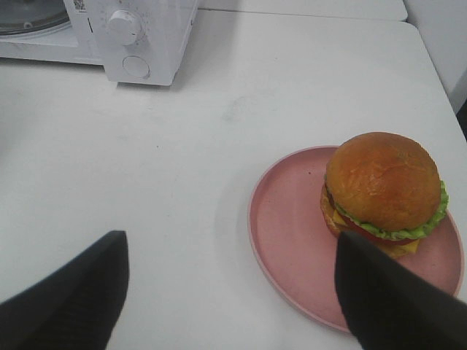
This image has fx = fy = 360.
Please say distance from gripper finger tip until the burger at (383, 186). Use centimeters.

around 22.4cm

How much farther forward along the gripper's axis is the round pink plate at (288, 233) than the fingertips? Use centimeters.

around 22.2cm

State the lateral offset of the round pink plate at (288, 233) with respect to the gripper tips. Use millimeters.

61mm to the right

